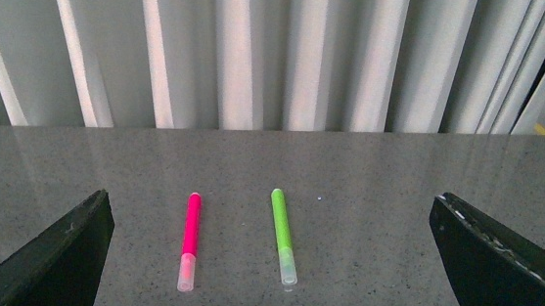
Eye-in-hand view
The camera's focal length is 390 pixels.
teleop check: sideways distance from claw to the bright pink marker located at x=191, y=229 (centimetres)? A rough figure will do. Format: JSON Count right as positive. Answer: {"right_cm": -6}
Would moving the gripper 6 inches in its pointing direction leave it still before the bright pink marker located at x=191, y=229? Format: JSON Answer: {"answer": true}
